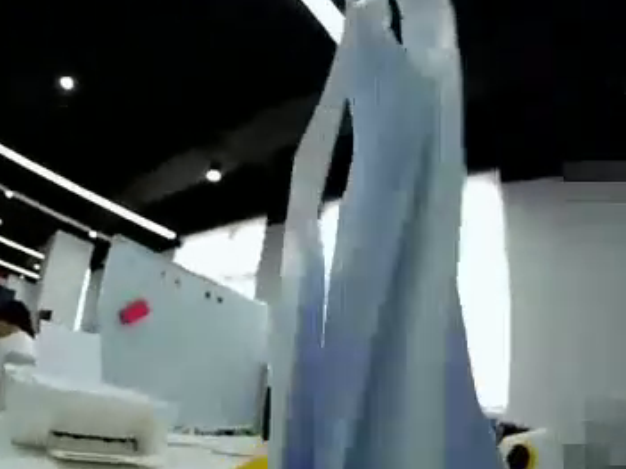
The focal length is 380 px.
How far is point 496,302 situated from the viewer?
88.82 inches

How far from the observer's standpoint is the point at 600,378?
161.0 cm

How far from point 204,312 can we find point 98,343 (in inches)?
19.69

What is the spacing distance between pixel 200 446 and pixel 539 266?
87.50 inches

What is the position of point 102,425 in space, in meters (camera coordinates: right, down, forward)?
(-0.502, 0.414, 0.686)

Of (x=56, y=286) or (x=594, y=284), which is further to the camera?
(x=56, y=286)

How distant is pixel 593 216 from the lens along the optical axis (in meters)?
2.02

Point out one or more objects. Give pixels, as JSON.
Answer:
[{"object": "papers", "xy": [378, 384]}]

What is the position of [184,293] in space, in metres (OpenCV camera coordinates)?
(-0.488, 0.210, 1.353)

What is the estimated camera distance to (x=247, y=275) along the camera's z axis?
385.1cm

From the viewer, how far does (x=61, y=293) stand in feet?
15.60

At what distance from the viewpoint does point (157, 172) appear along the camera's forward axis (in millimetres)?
3562

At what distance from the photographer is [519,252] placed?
227.2cm

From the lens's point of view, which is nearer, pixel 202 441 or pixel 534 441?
pixel 534 441

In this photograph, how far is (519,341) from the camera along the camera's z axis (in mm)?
2035

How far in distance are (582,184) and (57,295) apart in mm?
6421

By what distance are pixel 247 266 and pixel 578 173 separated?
125.88 inches

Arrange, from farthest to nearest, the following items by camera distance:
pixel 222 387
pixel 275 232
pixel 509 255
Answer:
1. pixel 275 232
2. pixel 509 255
3. pixel 222 387
